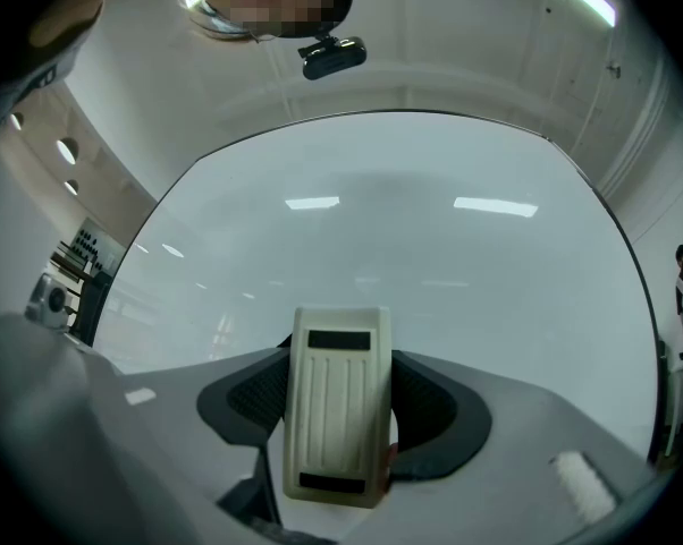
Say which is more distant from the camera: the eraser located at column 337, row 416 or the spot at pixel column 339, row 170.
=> The spot at pixel column 339, row 170 is more distant.
